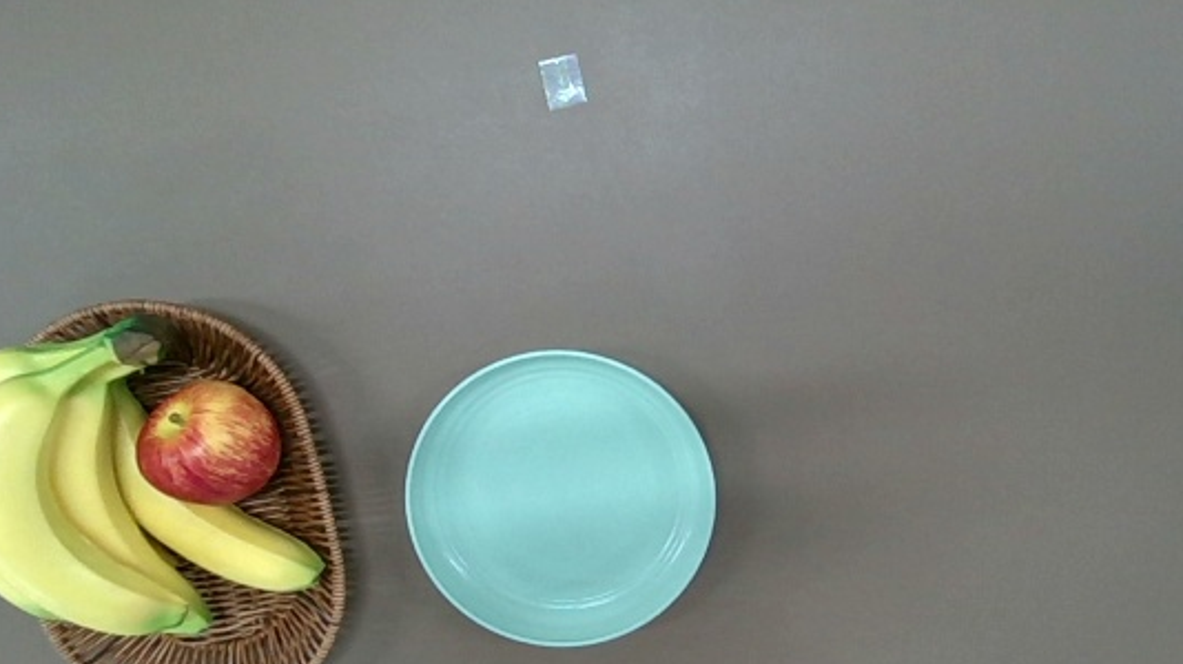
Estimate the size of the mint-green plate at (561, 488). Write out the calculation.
Real size ≈ 19.8 cm
Endpoints: (406, 498), (714, 498)
Apparent size = 714 - 406 = 308 px
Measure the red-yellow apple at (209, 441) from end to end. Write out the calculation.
Real size ≈ 7.3 cm
Endpoints: (209, 381), (209, 503)
Apparent size = 503 - 381 = 122 px
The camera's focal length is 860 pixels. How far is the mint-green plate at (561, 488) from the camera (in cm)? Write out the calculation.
Distance = focal length × real size / apparent size = 860 × 19.8 / 308 = 55.3 cm
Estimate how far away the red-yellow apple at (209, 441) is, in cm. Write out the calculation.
Distance = focal length × real size / apparent size = 860 × 7.3 / 122 = 51.5 cm
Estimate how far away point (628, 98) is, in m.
0.531
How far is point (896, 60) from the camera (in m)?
0.525
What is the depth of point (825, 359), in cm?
56.0
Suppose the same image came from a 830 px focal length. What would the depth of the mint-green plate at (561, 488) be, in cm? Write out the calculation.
Distance = focal length × real size / apparent size = 830 × 19.8 / 308 = 53.4 cm
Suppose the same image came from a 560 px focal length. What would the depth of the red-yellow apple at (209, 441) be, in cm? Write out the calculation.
Distance = focal length × real size / apparent size = 560 × 7.3 / 122 = 33.5 cm
